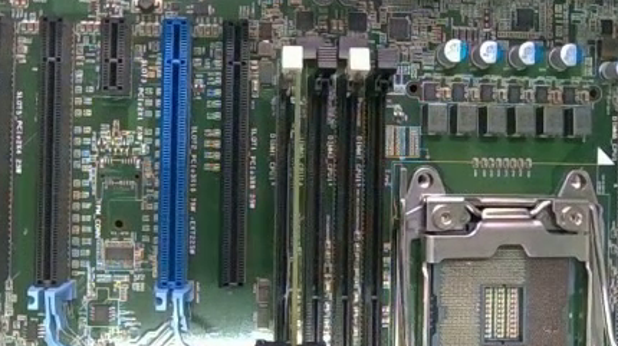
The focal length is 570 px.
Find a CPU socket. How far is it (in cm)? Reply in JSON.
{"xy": [502, 307], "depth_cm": 20.0}
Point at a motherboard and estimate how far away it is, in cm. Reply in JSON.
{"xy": [167, 139], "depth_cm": 19.4}
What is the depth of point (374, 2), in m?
0.202
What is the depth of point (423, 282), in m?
0.198
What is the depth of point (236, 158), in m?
0.198
